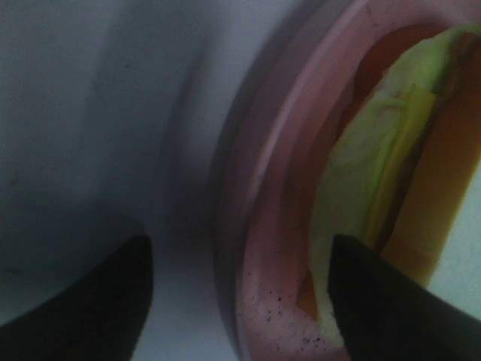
How far does the hand need to go straight ahead to be even with the round pink plate at column 259, row 226 (cm)? Digits only.
Answer:
2.8
How much left-right adjustment before the fingers are lined up with the round pink plate at column 259, row 226 (cm)?
Answer:
right: 0.8
